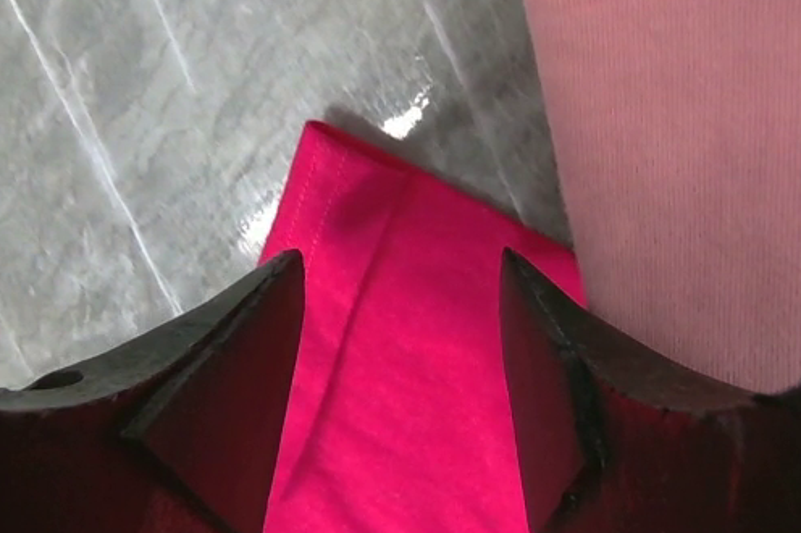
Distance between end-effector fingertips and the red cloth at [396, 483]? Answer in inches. 3.3 in away.
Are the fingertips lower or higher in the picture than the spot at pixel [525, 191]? The fingertips are lower in the picture.
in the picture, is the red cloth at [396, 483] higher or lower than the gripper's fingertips The red cloth at [396, 483] is lower in the picture.
